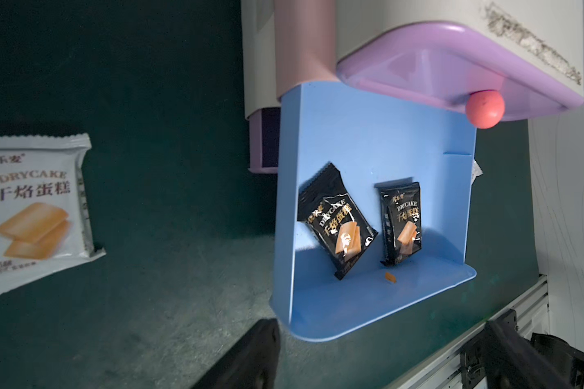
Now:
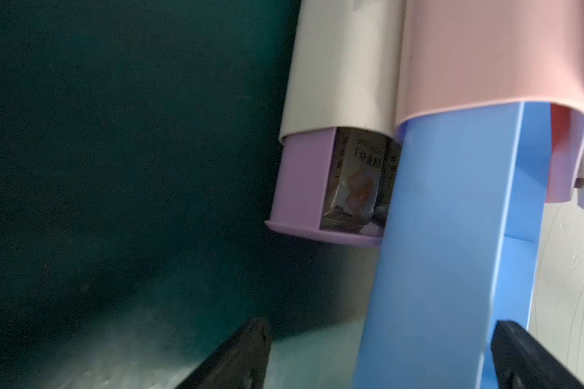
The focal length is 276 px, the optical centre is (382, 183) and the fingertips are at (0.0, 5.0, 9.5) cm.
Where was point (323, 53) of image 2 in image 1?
[251, 63]
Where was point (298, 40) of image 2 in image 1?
[245, 53]
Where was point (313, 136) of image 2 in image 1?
[255, 115]
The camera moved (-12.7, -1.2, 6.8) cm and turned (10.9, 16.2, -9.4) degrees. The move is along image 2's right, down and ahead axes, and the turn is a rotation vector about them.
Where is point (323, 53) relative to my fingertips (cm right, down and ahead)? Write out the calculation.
Match in image 1: (251, 63)
Lens distortion: small
Without the rotation = (251, 63) rotated by (-10.9, -16.2, 9.4) degrees = (175, 78)
Disparity in x = 175 - 323 = -148 px
Pixels from centre = 175 - 382 = -207 px
Depth = (focal length * move right - pixels from centre * move ahead) / disparity = (276 * (-12.7) - (-207) * 6.8) / (-148) = (-3505.2 - (-1407.6)) / (-148) = -2097.6 / (-148) = 14.2 cm
Right of the camera: about -3.0 cm
Down from the camera: about -6.3 cm
From the fingertips = (right, down, depth) - fingertips = (-3.0, -6.3, 14.2) - (0.0, 5.0, 9.5) = (-3.0, -11.3, 4.7) cm
Would closing now pinch that exact spot? no
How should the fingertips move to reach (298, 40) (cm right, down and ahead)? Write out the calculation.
Match in image 1: (245, 53)
Lens distortion: small
Without the rotation = (245, 53) rotated by (-10.9, -16.2, 9.4) degrees = (170, 66)
Disparity in x = 170 - 298 = -128 px
Pixels from centre = 170 - 382 = -212 px
Depth = (focal length * move right - pixels from centre * move ahead) / disparity = (276 * (-12.7) - (-212) * 6.8) / (-128) = (-3505.2 - (-1441.6)) / (-128) = -2063.6 / (-128) = 16.1 cm
Right of the camera: about -4.9 cm
Down from the camera: about -7.9 cm
From the fingertips = (right, down, depth) - fingertips = (-4.9, -7.9, 16.1) - (0.0, 5.0, 9.5) = (-4.9, -12.9, 6.6) cm
Would closing now pinch that exact spot? no
